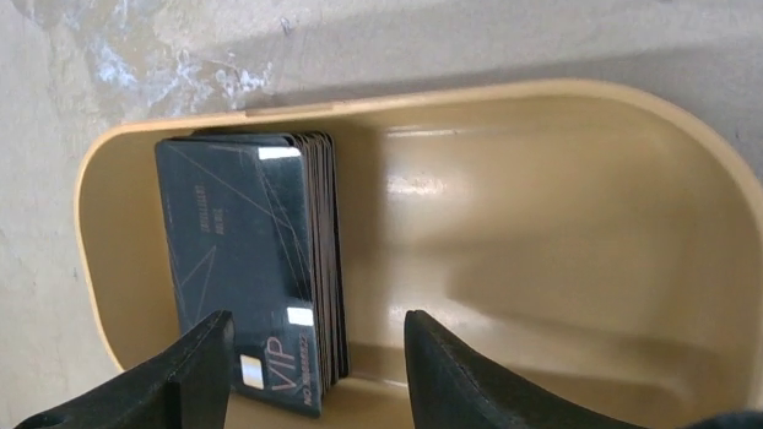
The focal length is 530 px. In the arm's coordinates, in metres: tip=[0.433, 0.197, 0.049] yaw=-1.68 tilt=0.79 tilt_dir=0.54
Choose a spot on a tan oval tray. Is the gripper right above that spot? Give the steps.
Tan oval tray: at (557, 220)
Where the gripper would land: (368, 289)
Offset right in the image ≈ 0.054 m
Offset up in the image ≈ 0.029 m
Image right, in the arm's axes = (cos(yaw), sin(yaw)) = (cos(-1.68), sin(-1.68)) = (-0.109, -0.994)
Image up, in the arm's axes = (-sin(yaw), cos(yaw)) = (0.994, -0.109)
Move = offset right · image right + offset up · image up = 0.054 · (-0.109, -0.994) + 0.029 · (0.994, -0.109) = (0.023, -0.057) m
Target = tip + move = (0.433, 0.197) + (0.023, -0.057) = (0.456, 0.140) m
Length of the move = √(0.023² + (-0.057)²) = 0.061 m
Lined up (within 0.02 m)? 0.061 ≥ 0.02, so no
